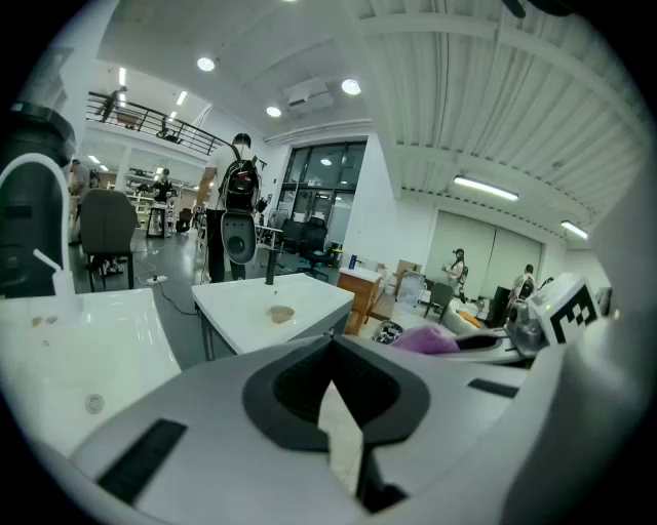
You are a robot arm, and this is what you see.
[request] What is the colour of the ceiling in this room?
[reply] The ceiling is white.
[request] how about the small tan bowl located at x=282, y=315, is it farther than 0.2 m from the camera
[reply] Yes.
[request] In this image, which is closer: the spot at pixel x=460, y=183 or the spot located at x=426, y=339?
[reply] The spot located at x=426, y=339.
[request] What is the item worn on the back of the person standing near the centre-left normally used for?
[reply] Carrying personal belongings
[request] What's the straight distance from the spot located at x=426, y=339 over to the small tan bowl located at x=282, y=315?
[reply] About 0.40 m.
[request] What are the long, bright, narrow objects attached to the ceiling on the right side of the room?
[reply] They are ceiling light fixtures.
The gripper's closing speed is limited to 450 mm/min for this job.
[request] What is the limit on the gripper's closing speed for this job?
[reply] The gripper's closing speed is limited to 450 mm/min.
